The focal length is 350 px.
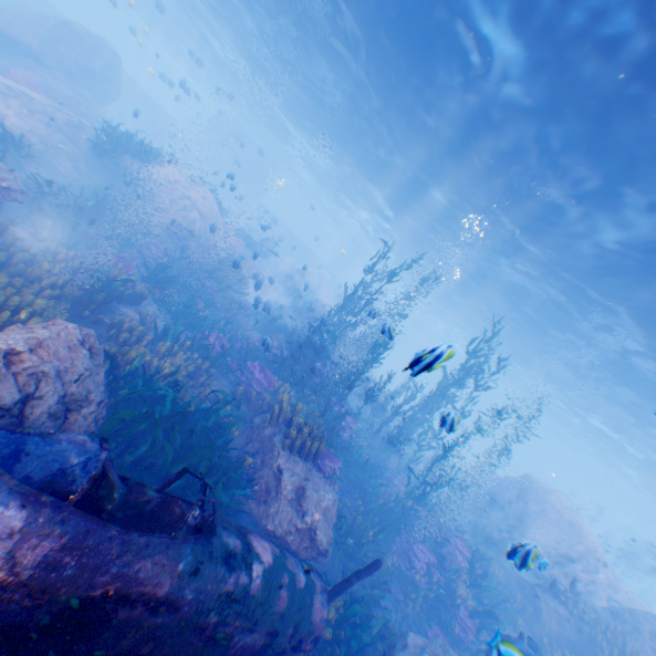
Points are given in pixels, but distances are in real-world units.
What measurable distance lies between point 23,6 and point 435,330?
192ft

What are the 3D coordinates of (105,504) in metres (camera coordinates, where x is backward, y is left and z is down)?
(-2.98, 1.88, 1.49)

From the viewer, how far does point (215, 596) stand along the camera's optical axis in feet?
12.2

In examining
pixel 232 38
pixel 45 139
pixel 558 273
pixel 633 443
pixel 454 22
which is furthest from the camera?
pixel 633 443

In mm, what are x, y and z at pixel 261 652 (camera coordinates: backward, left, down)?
(-4438, 824, 3980)

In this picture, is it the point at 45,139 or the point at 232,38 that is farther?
the point at 232,38

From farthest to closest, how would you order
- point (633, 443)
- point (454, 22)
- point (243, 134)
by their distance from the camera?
point (243, 134)
point (633, 443)
point (454, 22)

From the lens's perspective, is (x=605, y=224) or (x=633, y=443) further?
(x=633, y=443)

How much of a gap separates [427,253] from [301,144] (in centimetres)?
1627

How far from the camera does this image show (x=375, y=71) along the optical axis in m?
15.5

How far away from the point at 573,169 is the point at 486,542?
19228mm

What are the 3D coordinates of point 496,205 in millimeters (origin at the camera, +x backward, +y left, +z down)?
(-16670, -7865, -5790)

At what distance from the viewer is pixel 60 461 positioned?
103 inches

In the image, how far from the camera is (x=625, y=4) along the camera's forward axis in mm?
7251

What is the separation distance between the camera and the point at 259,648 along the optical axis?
14.4 feet

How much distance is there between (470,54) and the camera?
11042 mm

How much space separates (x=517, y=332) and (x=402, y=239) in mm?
12718

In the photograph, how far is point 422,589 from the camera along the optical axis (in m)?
10.7

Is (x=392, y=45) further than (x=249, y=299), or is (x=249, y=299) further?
(x=249, y=299)

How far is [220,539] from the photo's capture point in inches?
156

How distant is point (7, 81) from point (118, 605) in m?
17.8

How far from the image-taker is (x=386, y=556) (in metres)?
9.59

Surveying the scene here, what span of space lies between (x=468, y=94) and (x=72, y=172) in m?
14.6
